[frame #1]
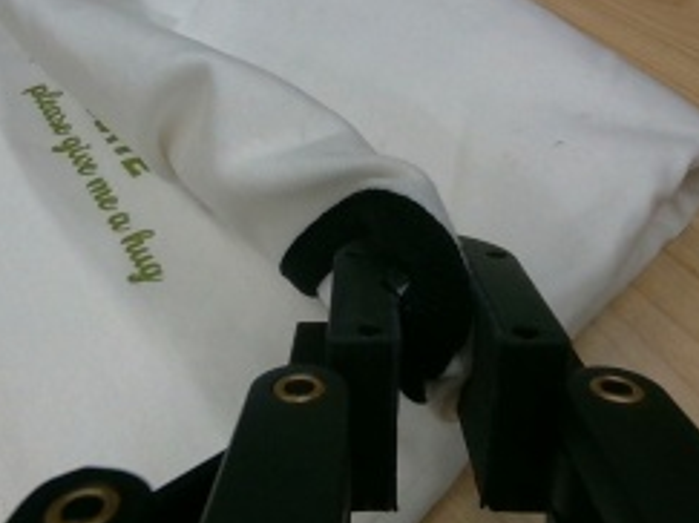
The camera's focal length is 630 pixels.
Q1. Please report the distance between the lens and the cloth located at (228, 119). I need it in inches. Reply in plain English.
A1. Roughly 6.1 in from the viewpoint.

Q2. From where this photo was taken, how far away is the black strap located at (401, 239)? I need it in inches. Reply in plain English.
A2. That's 3.6 in.

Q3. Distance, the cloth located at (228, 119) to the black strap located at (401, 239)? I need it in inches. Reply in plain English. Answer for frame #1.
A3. About 3.1 in apart.

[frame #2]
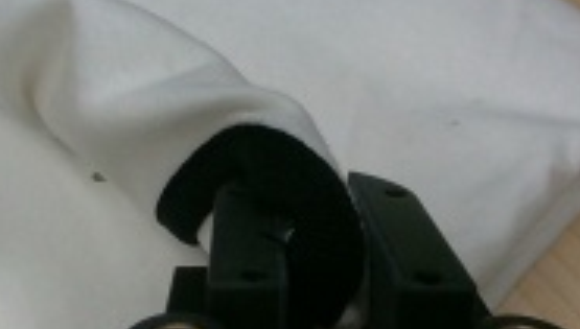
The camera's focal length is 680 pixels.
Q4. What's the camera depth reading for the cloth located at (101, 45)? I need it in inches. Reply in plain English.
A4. It's roughly 5.7 in from the lens.

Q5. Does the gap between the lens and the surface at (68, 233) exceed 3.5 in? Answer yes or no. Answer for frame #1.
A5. yes

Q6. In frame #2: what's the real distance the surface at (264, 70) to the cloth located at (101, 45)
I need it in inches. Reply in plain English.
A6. Approximately 1.8 in.

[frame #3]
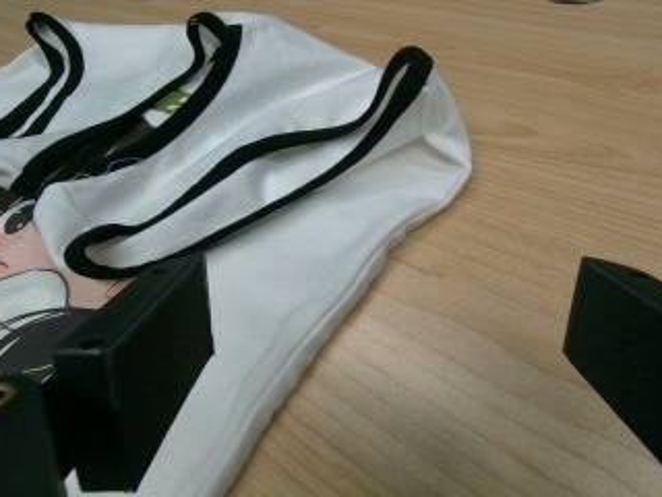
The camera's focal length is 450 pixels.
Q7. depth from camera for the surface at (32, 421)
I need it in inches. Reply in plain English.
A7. 2.2 in or so.

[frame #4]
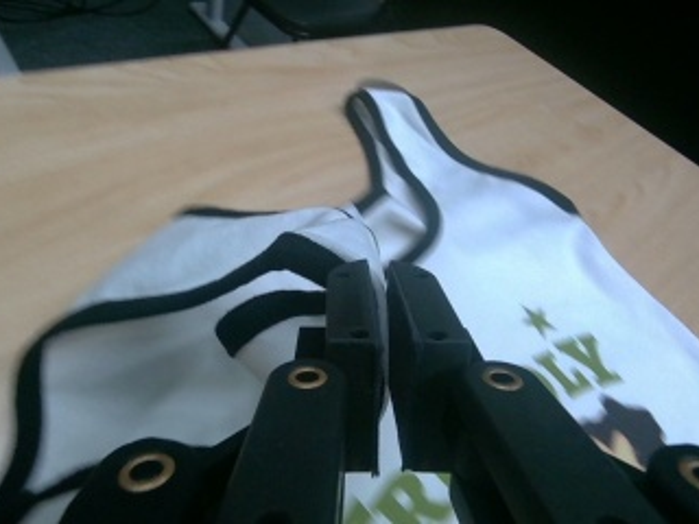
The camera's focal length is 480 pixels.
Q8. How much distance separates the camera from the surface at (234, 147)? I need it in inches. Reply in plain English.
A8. That's 11.1 in.

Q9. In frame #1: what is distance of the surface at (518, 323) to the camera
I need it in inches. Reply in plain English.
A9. Its depth is about 3.0 in.

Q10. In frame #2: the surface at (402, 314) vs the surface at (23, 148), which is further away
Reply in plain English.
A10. The surface at (23, 148) is more distant.

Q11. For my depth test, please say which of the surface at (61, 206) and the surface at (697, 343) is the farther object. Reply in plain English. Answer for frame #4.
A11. The surface at (697, 343).

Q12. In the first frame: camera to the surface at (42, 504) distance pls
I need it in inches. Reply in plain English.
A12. It's about 2.2 in away.

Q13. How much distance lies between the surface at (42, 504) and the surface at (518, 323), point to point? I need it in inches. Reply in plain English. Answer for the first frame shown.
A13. The distance is about 2.1 in.

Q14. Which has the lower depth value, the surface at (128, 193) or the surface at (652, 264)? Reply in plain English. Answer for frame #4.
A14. The closer one is the surface at (128, 193).

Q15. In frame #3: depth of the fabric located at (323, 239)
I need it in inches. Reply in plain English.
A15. The camera is 6.9 in from the fabric located at (323, 239).

